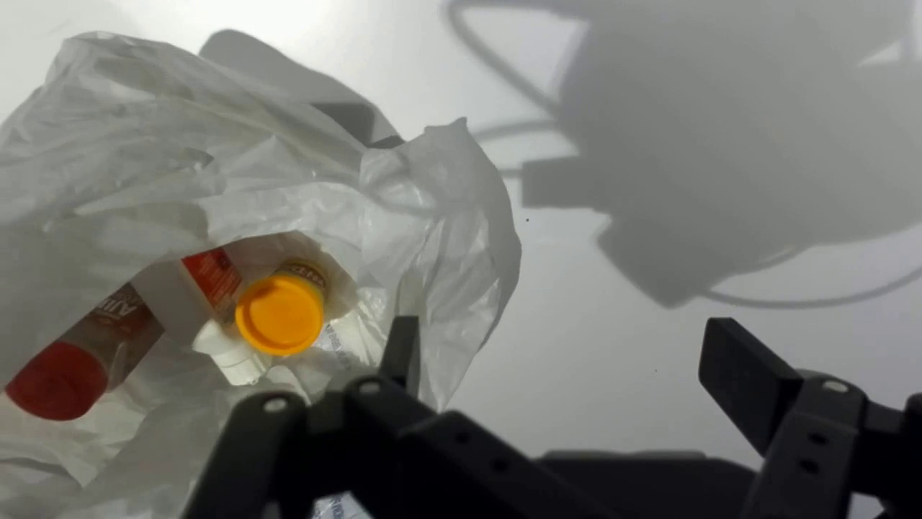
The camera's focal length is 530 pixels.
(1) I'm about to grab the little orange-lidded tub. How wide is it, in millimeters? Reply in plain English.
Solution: It measures about 59 mm.
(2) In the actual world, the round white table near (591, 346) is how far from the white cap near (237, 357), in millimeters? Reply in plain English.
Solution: Just about 259 mm.
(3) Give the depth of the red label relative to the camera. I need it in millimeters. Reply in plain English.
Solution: The depth is 324 mm.
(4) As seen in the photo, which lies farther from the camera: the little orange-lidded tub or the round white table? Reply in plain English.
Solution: My answer is the round white table.
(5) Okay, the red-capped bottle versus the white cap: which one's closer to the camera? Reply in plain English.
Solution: The red-capped bottle is nearer.
